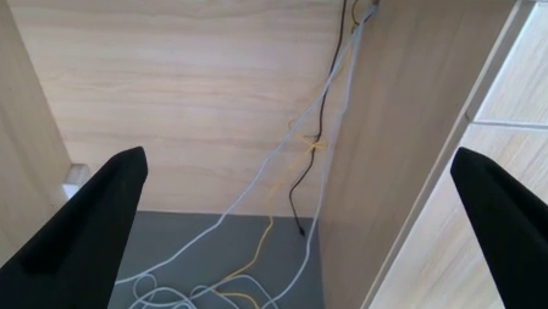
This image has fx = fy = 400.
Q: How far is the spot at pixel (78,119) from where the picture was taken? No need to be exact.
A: ~1063 millimeters
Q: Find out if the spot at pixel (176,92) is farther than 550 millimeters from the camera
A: Yes
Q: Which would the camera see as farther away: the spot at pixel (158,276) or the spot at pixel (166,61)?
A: The spot at pixel (158,276)
